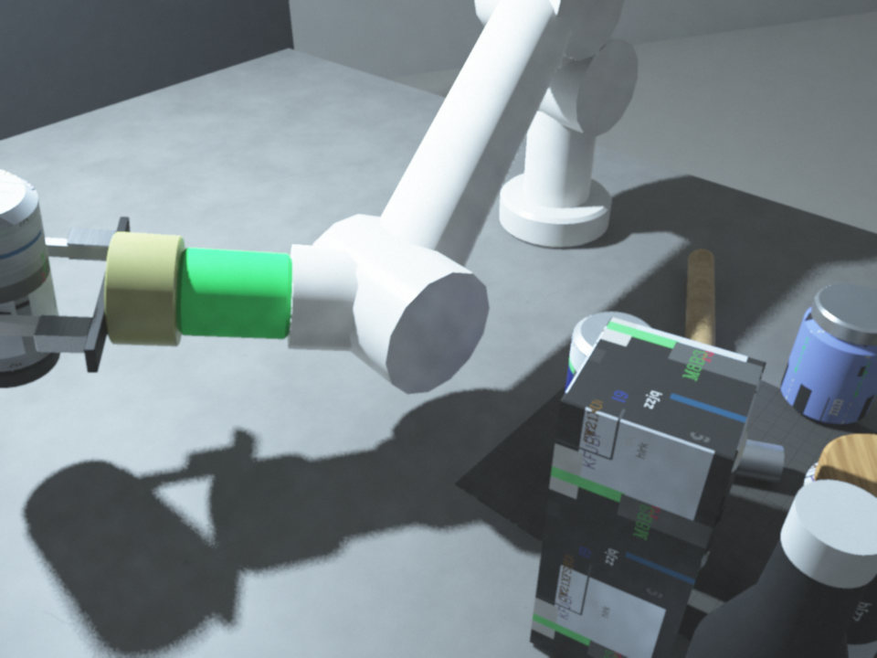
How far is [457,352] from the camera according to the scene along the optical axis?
53.5 centimetres

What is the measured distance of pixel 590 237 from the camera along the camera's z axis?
2.680ft

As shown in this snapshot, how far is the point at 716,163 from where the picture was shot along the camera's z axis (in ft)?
8.193

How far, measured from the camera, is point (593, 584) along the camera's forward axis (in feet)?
1.321

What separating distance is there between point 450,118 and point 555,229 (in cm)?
25.2

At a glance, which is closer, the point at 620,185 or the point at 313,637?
the point at 313,637

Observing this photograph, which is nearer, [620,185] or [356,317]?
[356,317]

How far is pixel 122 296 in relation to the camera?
1.535 ft

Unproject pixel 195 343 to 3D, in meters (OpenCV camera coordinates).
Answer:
(-0.215, 0.013, 0.691)

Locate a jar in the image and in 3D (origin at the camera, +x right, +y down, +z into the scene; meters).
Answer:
[835,356], at (0.289, 0.020, 0.568)

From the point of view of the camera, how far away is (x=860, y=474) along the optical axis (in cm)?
37.2

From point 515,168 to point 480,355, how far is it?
36.9 cm

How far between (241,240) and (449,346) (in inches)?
15.29

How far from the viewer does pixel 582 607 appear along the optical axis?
16.45 inches

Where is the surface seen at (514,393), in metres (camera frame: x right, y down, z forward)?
(0.062, 0.053, 0.638)

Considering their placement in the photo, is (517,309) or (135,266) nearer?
(135,266)

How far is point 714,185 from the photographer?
93.2 centimetres

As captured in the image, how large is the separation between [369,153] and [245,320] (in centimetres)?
55.3
